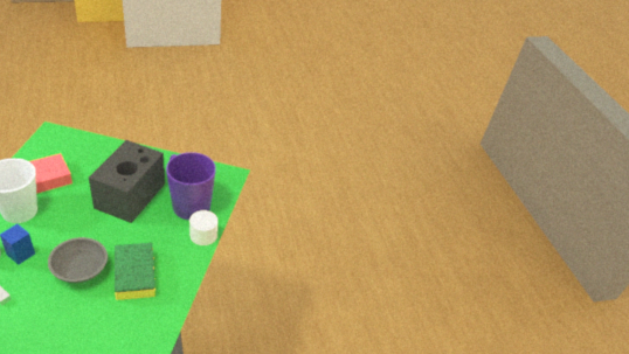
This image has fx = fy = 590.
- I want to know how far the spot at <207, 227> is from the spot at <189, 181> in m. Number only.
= 0.118
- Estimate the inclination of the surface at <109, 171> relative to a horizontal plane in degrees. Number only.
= 1
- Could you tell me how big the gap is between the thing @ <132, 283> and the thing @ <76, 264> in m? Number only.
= 0.010
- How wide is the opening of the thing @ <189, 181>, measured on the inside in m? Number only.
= 0.076
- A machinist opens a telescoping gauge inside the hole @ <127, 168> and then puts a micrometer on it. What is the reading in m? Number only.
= 0.036
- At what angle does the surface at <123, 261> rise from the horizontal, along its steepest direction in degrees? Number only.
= 0
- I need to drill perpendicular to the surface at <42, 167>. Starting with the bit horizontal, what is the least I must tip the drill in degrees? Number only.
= 90
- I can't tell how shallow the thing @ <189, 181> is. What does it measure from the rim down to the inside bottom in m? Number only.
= 0.081
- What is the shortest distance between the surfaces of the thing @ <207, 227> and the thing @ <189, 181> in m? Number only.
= 0.012
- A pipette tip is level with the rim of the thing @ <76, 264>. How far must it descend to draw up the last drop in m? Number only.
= 0.020
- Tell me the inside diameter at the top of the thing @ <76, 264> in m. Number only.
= 0.078
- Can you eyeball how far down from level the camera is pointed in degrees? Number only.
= 41
